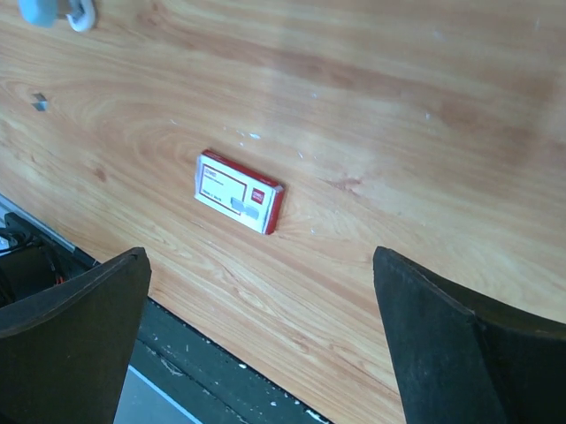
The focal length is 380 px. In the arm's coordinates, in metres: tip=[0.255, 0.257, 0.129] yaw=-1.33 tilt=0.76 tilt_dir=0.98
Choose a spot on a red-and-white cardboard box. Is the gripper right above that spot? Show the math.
Red-and-white cardboard box: at (244, 194)
Where the gripper would land: (353, 185)
Gap right in the image ≈ -0.077 m
Gap up in the image ≈ -0.015 m
Image right, in the arm's axes = (cos(yaw), sin(yaw)) = (cos(-1.33), sin(-1.33)) = (0.238, -0.971)
Image up, in the arm's axes = (-sin(yaw), cos(yaw)) = (0.971, 0.238)
Move = gap right × image right + gap up × image up = -0.077 × (0.238, -0.971) + (-0.015) × (0.971, 0.238) = (-0.033, 0.071) m
Target = tip + move = (0.255, 0.257) + (-0.033, 0.071) = (0.222, 0.328) m
Length of the move = √((-0.033)² + 0.071²) = 0.078 m
Lined up (within 0.02 m)? 0.078 ≥ 0.02, so no
